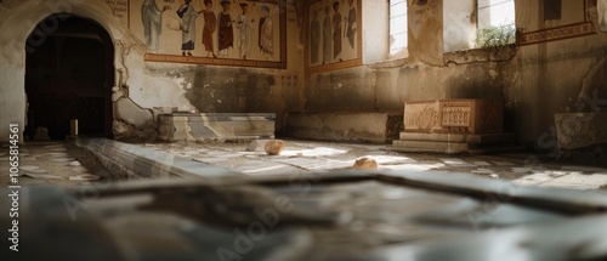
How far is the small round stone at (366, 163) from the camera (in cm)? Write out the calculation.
Edges: (352, 165), (378, 165)
True size: about 24.8 cm
Size in the image = 378 - 352 = 26 px
Focal length: about 460 px
Distance = focal length * true size / size in the image = 460 * 24.8 / 26 = 438.8 cm
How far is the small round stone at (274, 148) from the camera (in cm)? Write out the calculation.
Edges: (264, 146), (284, 146)
True size: about 29.0 cm
Size in the image = 284 - 264 = 20 px
Distance = focal length * true size / size in the image = 460 * 29.0 / 20 = 667.0 cm
